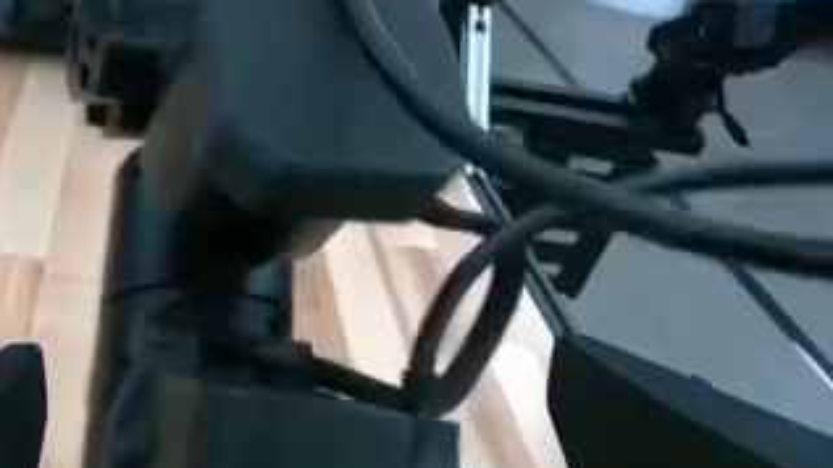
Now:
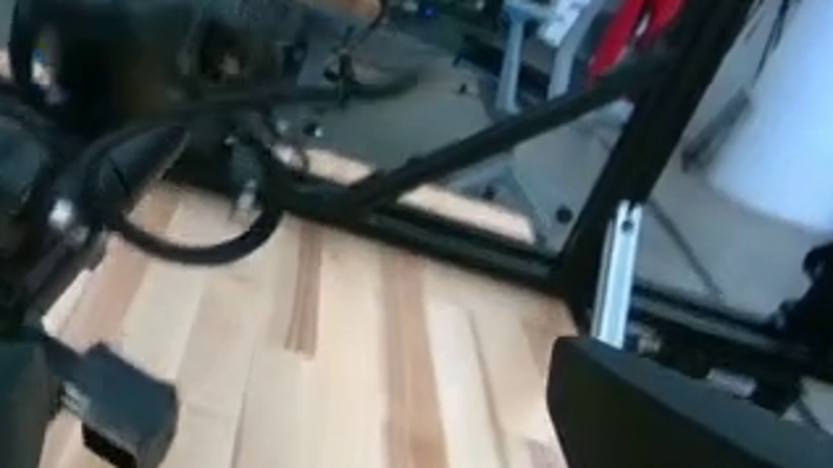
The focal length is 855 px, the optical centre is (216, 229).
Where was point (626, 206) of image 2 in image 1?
[476, 8]
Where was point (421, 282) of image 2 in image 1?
hidden
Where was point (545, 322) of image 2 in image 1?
hidden
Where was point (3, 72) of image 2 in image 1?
out of view
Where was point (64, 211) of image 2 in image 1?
moved
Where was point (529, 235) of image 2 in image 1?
hidden
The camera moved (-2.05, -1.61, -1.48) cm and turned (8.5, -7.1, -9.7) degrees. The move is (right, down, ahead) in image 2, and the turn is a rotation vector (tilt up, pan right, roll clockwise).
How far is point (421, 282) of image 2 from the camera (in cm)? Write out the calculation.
Match in image 1: hidden, so can't triangulate
Estimated depth ~ 75.2 cm
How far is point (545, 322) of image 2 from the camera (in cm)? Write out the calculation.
Match in image 1: hidden, so can't triangulate
Estimated depth ~ 75.3 cm
